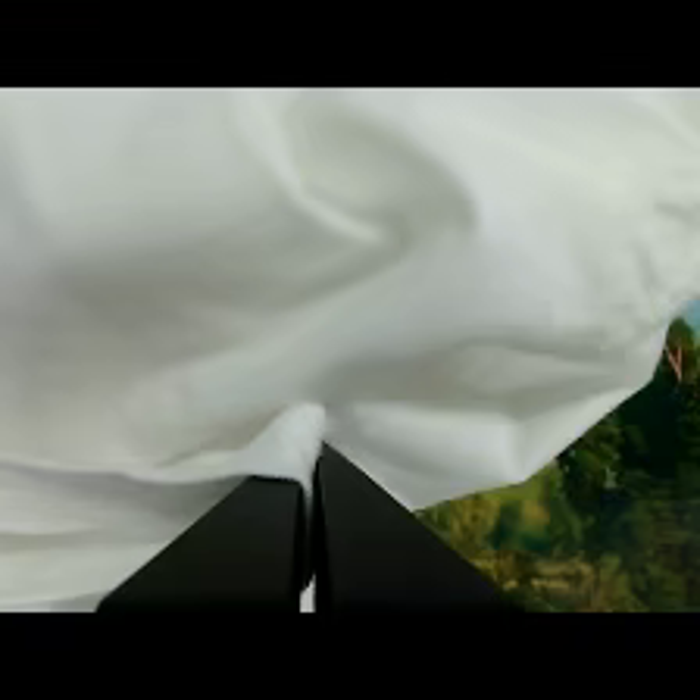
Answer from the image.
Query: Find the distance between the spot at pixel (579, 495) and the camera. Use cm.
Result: Roughly 28.5 centimetres
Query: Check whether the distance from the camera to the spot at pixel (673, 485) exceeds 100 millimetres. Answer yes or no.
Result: Yes
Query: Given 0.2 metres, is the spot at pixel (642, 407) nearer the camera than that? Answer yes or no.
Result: No
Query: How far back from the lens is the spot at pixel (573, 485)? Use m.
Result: Roughly 0.285 metres
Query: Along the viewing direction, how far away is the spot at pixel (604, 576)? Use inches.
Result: Roughly 11.3 inches
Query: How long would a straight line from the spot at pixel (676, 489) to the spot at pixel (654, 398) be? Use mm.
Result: Roughly 37 millimetres
